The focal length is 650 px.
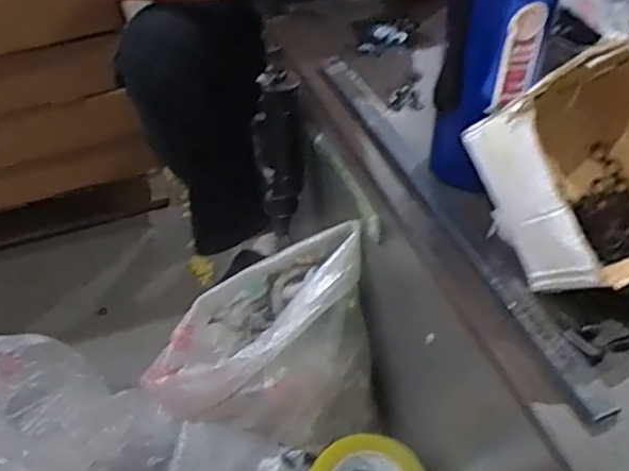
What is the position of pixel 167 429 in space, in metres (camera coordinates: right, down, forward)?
(-0.231, 0.305, 1.030)

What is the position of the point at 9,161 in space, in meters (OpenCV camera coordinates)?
(-0.566, -0.138, 1.222)

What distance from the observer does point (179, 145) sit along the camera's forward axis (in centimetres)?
91.0

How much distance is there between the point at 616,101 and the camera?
493mm

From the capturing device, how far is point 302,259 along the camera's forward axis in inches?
28.58

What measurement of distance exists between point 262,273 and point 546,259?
35.6 centimetres

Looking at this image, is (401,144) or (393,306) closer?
(401,144)

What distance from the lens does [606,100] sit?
0.496 metres

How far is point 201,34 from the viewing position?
2.720 feet

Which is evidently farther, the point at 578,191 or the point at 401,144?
the point at 401,144

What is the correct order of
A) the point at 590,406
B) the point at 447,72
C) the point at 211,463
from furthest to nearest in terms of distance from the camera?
the point at 211,463 > the point at 447,72 > the point at 590,406

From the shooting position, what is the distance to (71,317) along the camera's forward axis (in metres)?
1.279

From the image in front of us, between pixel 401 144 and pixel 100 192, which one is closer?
pixel 401 144

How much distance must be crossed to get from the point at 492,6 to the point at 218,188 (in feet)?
1.935

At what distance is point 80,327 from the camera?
1290mm

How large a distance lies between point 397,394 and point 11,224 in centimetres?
97.9

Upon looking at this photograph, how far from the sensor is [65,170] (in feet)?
4.260

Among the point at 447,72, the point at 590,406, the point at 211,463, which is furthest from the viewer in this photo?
the point at 211,463

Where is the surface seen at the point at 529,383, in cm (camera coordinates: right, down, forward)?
(14.0, 9.6, 41.8)

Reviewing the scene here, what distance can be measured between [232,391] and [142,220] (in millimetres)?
850

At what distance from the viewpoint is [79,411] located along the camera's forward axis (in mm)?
999

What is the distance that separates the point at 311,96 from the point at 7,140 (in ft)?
2.438

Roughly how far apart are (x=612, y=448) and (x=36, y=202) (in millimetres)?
1209
